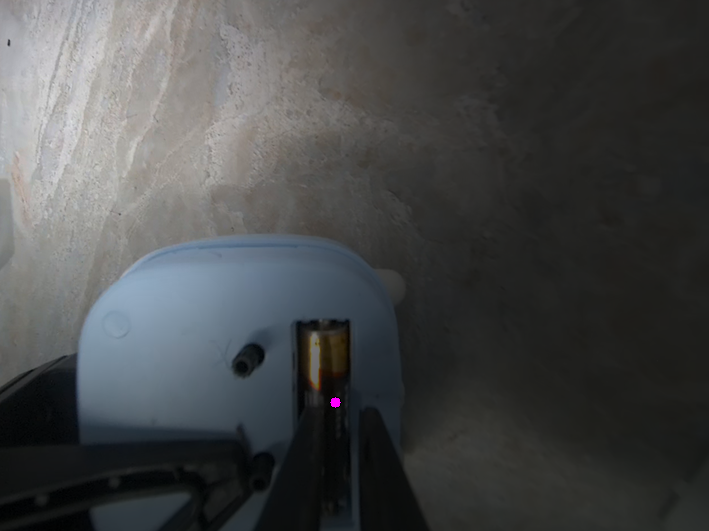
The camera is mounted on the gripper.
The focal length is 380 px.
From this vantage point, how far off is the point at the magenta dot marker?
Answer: Approximately 11 centimeters.
